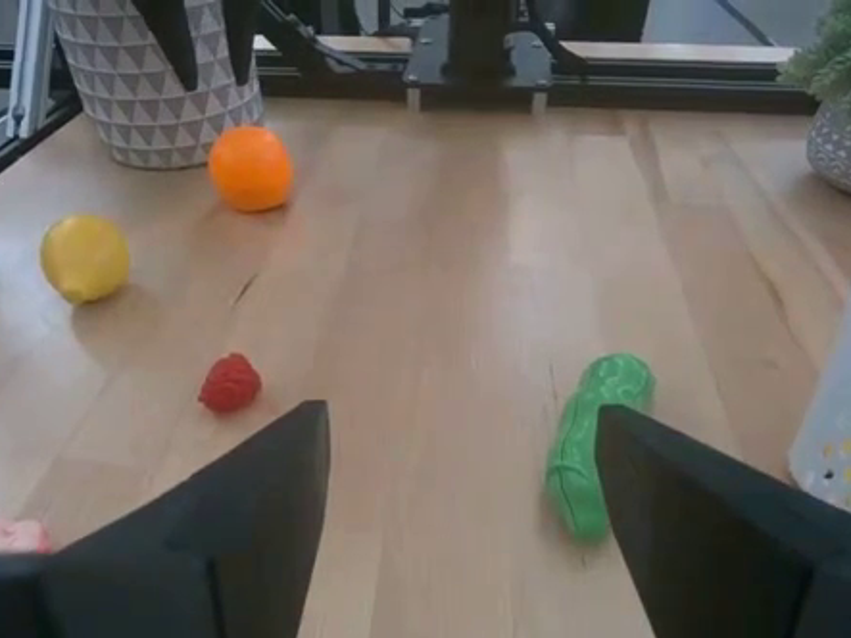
Would a finger opening of 4.3 centimetres be wide enough for the red strawberry at x=233, y=381? Yes or no?
=> Yes
The camera is staying still. Which way should the red strawberry at x=233, y=381 move so it's centred from side to side in the photo?
=> Right
